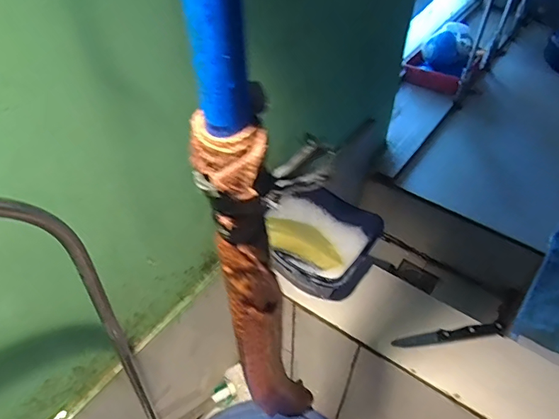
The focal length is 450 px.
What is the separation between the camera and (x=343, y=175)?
1.210 meters

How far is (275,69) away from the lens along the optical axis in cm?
108.8

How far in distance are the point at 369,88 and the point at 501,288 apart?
619 mm

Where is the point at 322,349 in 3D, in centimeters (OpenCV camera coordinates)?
(9.5, 30.4, 96.4)

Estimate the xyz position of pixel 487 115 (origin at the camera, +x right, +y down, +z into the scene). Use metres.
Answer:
(0.679, -0.308, 1.406)

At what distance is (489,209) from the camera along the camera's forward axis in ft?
4.582

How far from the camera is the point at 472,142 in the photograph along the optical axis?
1.410 metres

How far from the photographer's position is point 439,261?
1.188 meters

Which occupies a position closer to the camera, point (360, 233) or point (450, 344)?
point (450, 344)

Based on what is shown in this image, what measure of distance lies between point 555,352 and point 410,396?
11.32 inches

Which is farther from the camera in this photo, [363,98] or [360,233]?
[363,98]

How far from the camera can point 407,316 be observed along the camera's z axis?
669 millimetres

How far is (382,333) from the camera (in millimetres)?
647

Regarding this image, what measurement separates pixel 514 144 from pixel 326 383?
3.278 ft

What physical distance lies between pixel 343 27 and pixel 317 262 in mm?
606

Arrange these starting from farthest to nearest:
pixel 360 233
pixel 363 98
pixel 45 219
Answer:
pixel 363 98, pixel 360 233, pixel 45 219

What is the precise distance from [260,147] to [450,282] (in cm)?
112.6

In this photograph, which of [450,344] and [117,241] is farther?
[450,344]

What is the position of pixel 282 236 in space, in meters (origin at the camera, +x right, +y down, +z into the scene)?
(0.005, 0.040, 0.654)

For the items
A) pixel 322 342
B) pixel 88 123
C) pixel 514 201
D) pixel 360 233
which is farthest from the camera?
pixel 514 201

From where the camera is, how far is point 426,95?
1.392 metres

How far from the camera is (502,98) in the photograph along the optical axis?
4.687ft

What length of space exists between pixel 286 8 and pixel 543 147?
0.960 metres
